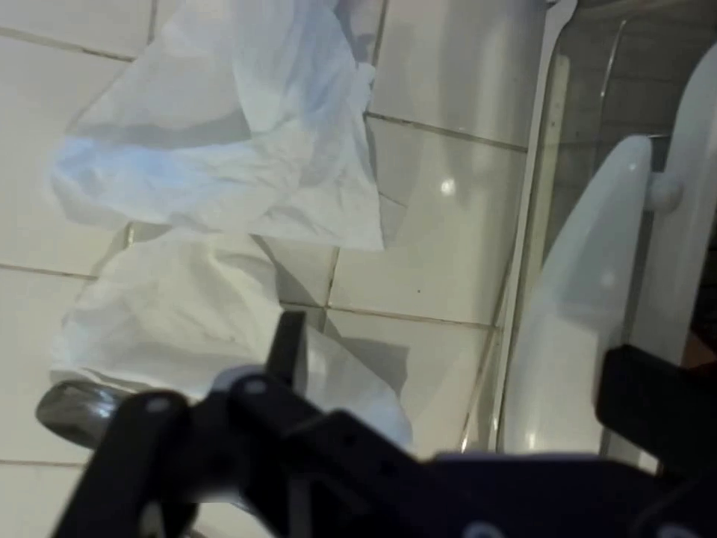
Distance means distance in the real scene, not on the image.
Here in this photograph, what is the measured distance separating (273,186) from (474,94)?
13.1 cm

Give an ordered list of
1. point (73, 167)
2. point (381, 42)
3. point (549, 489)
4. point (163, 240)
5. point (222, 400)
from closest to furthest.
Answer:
point (549, 489)
point (222, 400)
point (73, 167)
point (163, 240)
point (381, 42)

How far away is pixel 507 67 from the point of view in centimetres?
31.1

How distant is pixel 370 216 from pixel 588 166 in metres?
0.107

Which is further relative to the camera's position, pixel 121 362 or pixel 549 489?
pixel 121 362

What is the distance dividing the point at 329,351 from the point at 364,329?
0.029 metres

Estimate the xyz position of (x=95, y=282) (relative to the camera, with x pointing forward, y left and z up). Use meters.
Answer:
(0.277, 0.133, -0.007)

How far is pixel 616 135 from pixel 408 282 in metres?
0.135

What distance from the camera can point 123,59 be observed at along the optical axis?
0.265 m

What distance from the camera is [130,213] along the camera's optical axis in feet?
0.824

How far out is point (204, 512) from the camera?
0.332 metres

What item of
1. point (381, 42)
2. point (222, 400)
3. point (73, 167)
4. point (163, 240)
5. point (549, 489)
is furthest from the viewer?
point (381, 42)

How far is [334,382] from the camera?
0.311 meters

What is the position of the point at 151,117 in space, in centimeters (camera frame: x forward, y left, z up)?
(26.8, 10.1, 7.4)

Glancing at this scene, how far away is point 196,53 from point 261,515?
0.230m

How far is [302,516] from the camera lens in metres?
0.097

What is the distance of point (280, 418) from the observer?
0.103 meters

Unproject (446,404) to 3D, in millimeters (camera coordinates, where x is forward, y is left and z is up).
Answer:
(359, -57, -89)

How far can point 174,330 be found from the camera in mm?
295

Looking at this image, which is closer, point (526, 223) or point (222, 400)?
point (222, 400)

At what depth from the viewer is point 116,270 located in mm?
272

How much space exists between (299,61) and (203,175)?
0.226 feet

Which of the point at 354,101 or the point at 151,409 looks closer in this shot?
the point at 151,409
